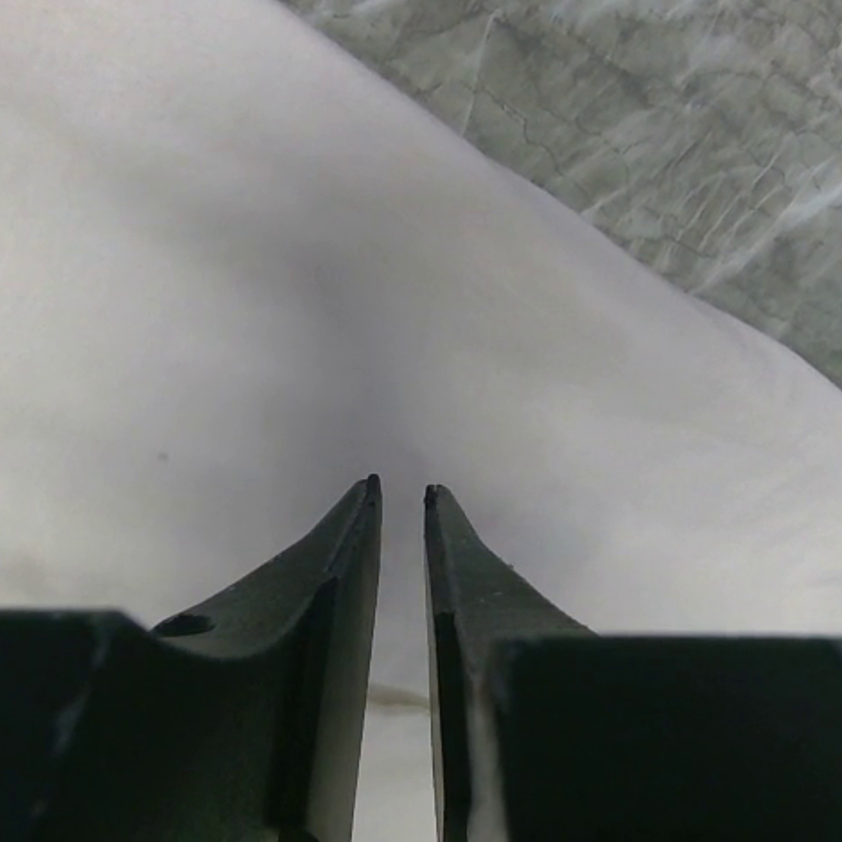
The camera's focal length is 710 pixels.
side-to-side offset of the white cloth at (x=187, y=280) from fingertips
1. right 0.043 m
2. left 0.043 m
2.

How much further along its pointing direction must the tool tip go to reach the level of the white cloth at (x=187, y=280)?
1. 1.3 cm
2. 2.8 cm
2.

